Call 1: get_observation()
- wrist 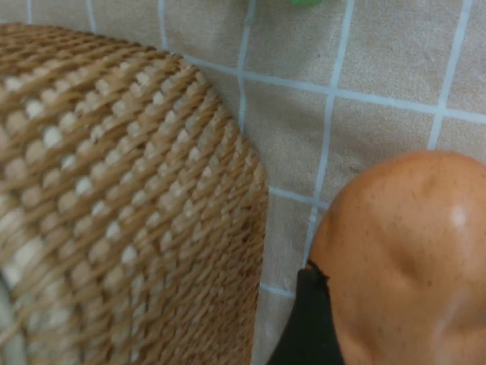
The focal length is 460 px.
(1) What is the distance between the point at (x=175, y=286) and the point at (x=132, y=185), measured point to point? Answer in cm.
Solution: approx. 3.2 centimeters
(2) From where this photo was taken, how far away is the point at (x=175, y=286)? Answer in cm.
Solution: approx. 13.4 centimeters
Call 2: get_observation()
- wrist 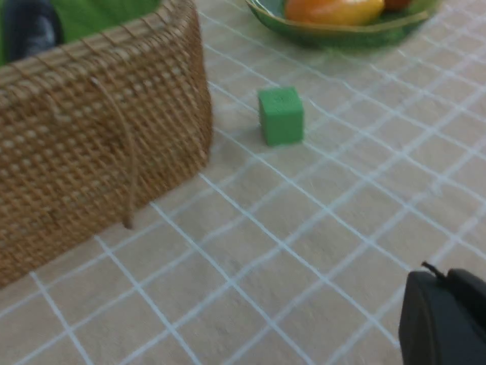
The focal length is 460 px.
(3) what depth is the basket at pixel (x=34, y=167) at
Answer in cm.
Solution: approx. 28.5 centimeters
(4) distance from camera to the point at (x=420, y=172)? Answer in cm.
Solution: approx. 38.5 centimeters
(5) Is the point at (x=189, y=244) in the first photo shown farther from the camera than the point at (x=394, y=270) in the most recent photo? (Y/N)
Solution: N
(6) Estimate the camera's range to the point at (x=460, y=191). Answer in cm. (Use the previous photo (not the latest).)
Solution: approx. 12.2 centimeters
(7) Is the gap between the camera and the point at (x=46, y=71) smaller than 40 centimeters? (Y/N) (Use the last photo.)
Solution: Y
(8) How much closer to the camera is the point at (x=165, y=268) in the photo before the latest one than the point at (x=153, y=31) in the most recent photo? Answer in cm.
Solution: 17.5 centimeters
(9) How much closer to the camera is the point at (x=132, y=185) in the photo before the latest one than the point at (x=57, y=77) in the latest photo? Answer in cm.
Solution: 14.6 centimeters
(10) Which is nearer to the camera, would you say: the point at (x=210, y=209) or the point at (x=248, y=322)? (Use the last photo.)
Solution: the point at (x=248, y=322)
